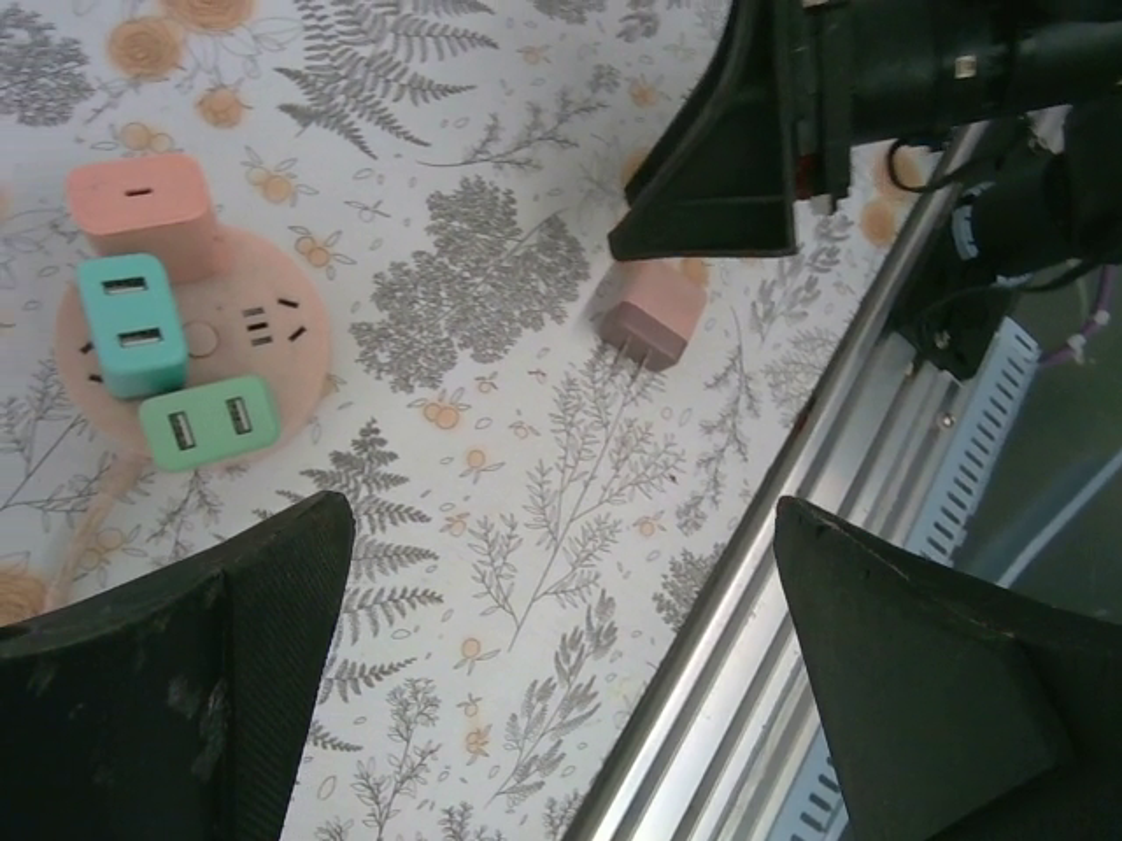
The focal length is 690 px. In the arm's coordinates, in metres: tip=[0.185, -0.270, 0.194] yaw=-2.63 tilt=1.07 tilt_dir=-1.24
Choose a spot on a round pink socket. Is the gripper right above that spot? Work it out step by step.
Round pink socket: pixel (263, 360)
Where the gripper would land: (441, 525)
Error right in the image ≈ -0.079 m
Error up in the image ≈ 0.065 m
Image right, in the arm's axes = (cos(yaw), sin(yaw)) = (cos(-2.63), sin(-2.63)) = (-0.872, -0.490)
Image up, in the arm's axes = (-sin(yaw), cos(yaw)) = (0.490, -0.872)
Move = error right × image right + error up × image up = -0.079 × (-0.872, -0.490) + 0.065 × (0.490, -0.872) = (0.101, -0.018) m
New position = tip + move = (0.185, -0.270) + (0.101, -0.018) = (0.286, -0.288) m
Length of the move = √(0.101² + (-0.018)²) = 0.103 m
Lined up (within 0.02 m)? 0.103 ≥ 0.02, so no
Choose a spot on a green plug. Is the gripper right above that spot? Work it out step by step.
Green plug: pixel (207, 421)
Where the gripper would land: (441, 525)
Error right in the image ≈ -0.089 m
Error up in the image ≈ 0.031 m
Image right, in the arm's axes = (cos(yaw), sin(yaw)) = (cos(-2.63), sin(-2.63)) = (-0.872, -0.490)
Image up, in the arm's axes = (-sin(yaw), cos(yaw)) = (0.490, -0.872)
Move = error right × image right + error up × image up = -0.089 × (-0.872, -0.490) + 0.031 × (0.490, -0.872) = (0.093, 0.017) m
New position = tip + move = (0.185, -0.270) + (0.093, 0.017) = (0.278, -0.253) m
Length of the move = √(0.093² + 0.017²) = 0.095 m
Lined up (within 0.02 m)? 0.095 ≥ 0.02, so no
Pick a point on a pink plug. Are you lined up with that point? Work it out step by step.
Pink plug: pixel (141, 207)
Where the gripper would land: (441, 525)
Error right in the image ≈ -0.116 m
Error up in the image ≈ 0.103 m
Image right, in the arm's axes = (cos(yaw), sin(yaw)) = (cos(-2.63), sin(-2.63)) = (-0.872, -0.490)
Image up, in the arm's axes = (-sin(yaw), cos(yaw)) = (0.490, -0.872)
Move = error right × image right + error up × image up = -0.116 × (-0.872, -0.490) + 0.103 × (0.490, -0.872) = (0.152, -0.033) m
New position = tip + move = (0.185, -0.270) + (0.152, -0.033) = (0.337, -0.303) m
Length of the move = √(0.152² + (-0.033)²) = 0.156 m
Lined up (within 0.02 m)? 0.156 ≥ 0.02, so no
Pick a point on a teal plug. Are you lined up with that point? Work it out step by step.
Teal plug: pixel (132, 325)
Where the gripper would land: (441, 525)
Error right in the image ≈ -0.114 m
Error up in the image ≈ 0.062 m
Image right, in the arm's axes = (cos(yaw), sin(yaw)) = (cos(-2.63), sin(-2.63)) = (-0.872, -0.490)
Image up, in the arm's axes = (-sin(yaw), cos(yaw)) = (0.490, -0.872)
Move = error right × image right + error up × image up = -0.114 × (-0.872, -0.490) + 0.062 × (0.490, -0.872) = (0.130, 0.002) m
New position = tip + move = (0.185, -0.270) + (0.130, 0.002) = (0.315, -0.268) m
Length of the move = √(0.130² + 0.002²) = 0.130 m
Lined up (within 0.02 m)? 0.130 ≥ 0.02, so no
